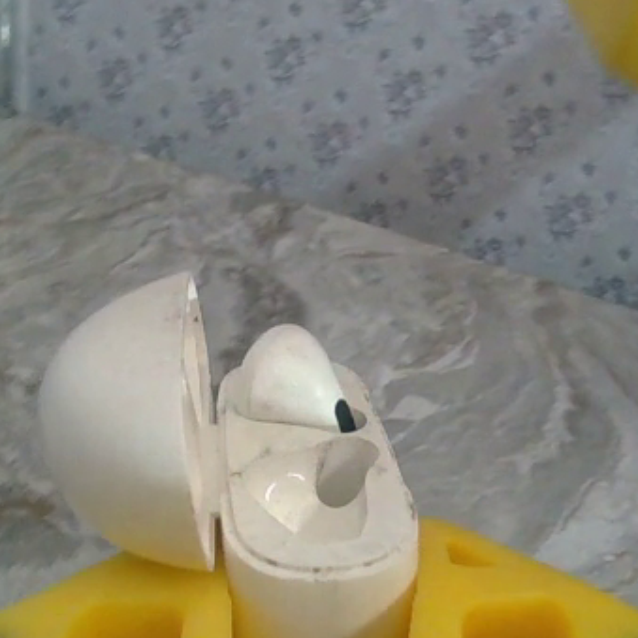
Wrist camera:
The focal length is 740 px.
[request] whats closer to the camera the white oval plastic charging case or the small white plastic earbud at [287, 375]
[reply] The white oval plastic charging case
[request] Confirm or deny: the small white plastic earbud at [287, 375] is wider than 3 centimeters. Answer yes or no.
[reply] No
